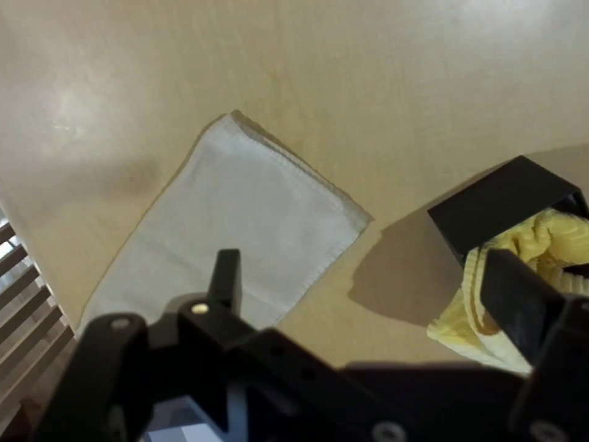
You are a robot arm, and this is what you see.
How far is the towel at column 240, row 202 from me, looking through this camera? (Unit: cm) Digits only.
52.7

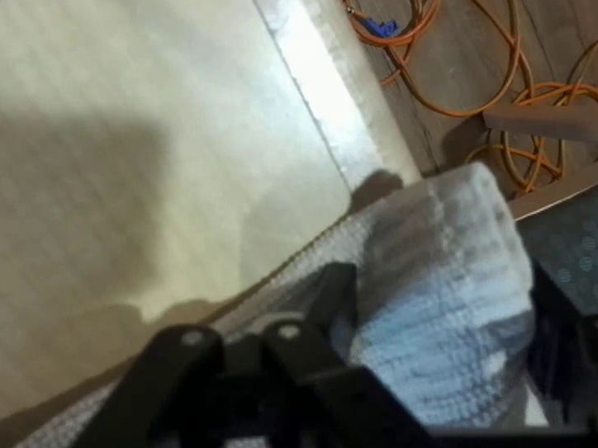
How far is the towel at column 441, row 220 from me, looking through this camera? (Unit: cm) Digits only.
15.0

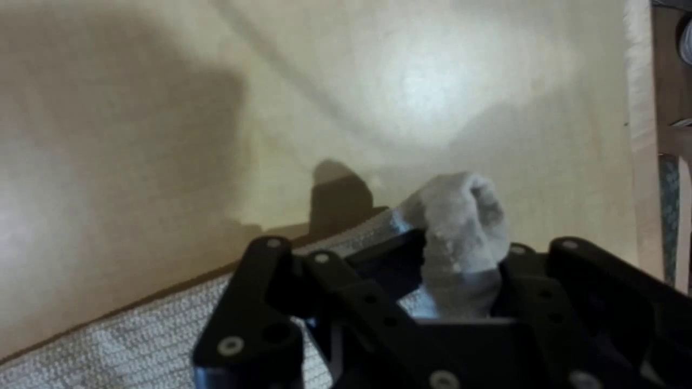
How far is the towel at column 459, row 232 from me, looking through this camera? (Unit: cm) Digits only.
12.6

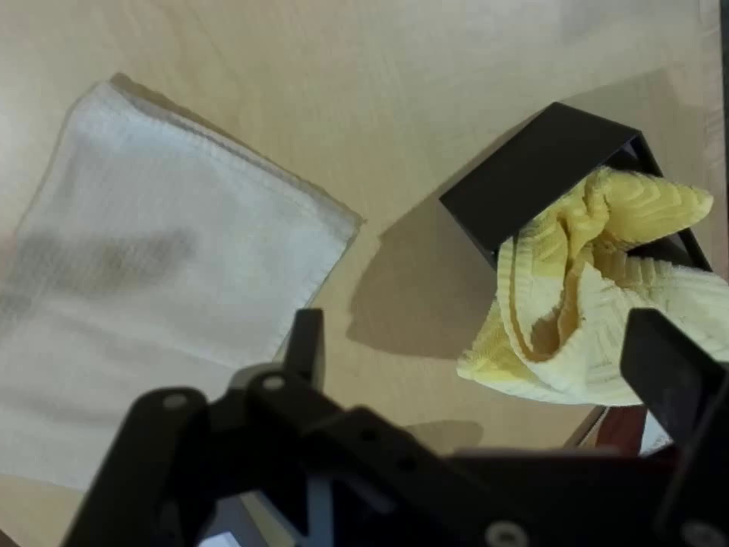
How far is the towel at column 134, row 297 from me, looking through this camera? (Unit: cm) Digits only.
44.5

